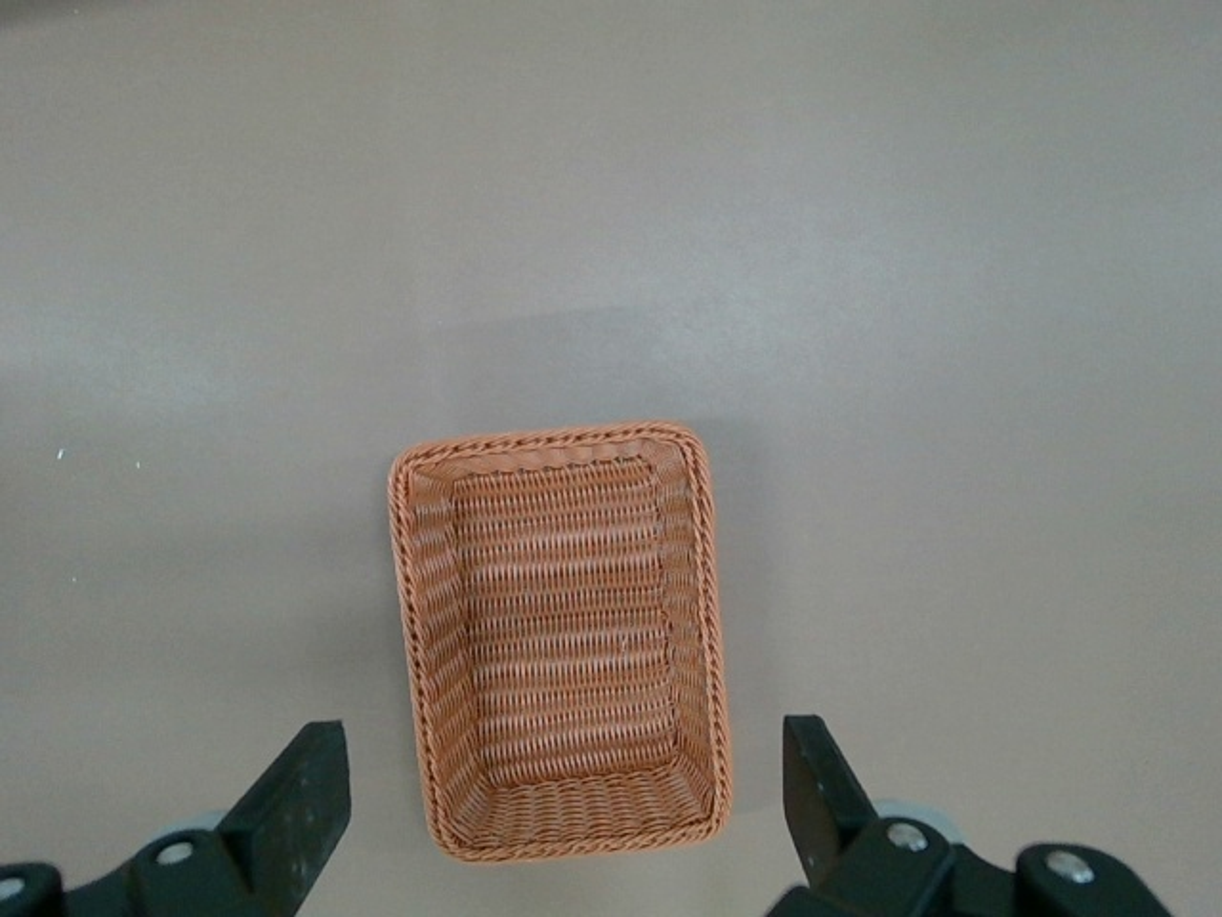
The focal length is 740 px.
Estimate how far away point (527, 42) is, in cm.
58.4
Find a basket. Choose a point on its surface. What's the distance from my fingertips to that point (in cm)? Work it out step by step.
Where the fingertips would meet: at (567, 730), depth ≈ 16.4 cm
Basket: at (554, 549), depth ≈ 61.4 cm
Forward = object depth - fingertip depth = 61.4 - 16.4 = 45.0 cm
Right of the fingertips ≈ -4.0 cm
Down from the fingertips ≈ 1.3 cm
Straight-line distance = √(forward² + right² + down²) = √(45.0² + (-4.0)² + 1.3²) = 45.2 cm
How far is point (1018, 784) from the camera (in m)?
0.636
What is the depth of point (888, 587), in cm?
62.2
